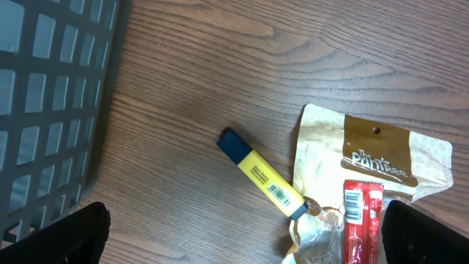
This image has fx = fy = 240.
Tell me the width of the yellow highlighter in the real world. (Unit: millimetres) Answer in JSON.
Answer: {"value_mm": 24}
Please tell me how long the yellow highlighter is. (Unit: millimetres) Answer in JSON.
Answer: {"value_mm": 120}
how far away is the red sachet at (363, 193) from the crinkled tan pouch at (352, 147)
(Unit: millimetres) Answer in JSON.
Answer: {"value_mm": 46}
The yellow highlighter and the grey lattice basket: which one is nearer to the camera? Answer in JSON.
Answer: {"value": "grey lattice basket"}
